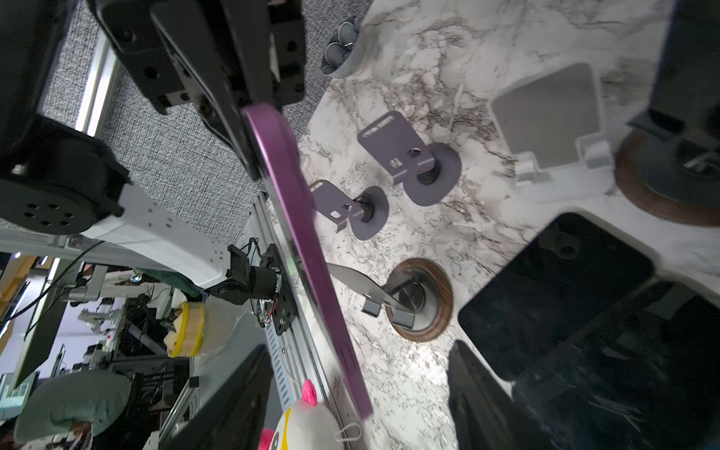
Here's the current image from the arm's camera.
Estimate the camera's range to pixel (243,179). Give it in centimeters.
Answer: 73.7
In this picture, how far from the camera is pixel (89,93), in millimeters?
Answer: 488
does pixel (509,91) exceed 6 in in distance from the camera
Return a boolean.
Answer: True
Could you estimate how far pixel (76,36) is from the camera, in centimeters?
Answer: 45.7
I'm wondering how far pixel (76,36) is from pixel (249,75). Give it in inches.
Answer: 24.4
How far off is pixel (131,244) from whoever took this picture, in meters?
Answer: 0.329
